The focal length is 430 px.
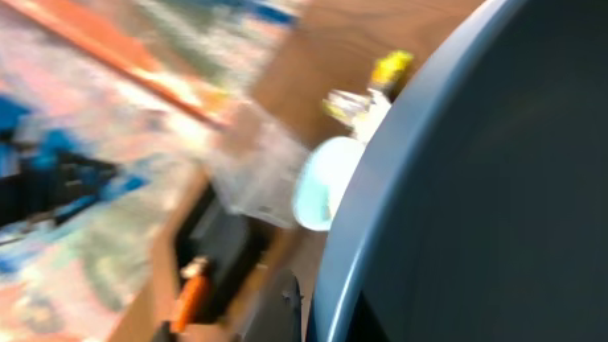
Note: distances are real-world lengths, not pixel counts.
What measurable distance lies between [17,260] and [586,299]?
1.203 meters

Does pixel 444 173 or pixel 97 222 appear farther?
pixel 97 222

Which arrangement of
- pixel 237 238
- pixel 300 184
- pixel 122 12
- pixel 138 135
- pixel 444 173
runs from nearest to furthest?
pixel 444 173
pixel 300 184
pixel 237 238
pixel 122 12
pixel 138 135

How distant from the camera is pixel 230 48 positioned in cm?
104.3

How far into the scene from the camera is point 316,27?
92.9 centimetres

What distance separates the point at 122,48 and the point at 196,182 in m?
0.356

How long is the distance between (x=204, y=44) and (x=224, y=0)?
113 millimetres

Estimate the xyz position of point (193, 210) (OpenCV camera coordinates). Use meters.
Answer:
(-0.239, 0.085, 0.946)

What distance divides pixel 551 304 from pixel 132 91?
3.336ft

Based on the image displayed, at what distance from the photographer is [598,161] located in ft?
0.413

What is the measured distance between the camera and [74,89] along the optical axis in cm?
95.6

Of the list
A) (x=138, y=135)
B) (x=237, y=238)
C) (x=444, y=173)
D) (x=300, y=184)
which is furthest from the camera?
(x=138, y=135)

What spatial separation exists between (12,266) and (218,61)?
68.9cm

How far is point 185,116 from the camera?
1066 millimetres

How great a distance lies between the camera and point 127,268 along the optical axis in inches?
45.35

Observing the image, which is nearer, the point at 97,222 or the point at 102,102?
the point at 102,102

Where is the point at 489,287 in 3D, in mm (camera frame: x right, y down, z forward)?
(53, 33, 123)

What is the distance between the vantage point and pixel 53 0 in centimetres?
88.1

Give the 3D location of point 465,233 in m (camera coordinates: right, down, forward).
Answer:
(0.045, 0.017, 0.118)

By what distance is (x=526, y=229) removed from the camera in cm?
12.4

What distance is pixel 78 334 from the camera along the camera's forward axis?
117.0 centimetres

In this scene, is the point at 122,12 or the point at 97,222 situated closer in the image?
the point at 122,12

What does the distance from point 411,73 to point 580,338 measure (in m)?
0.489
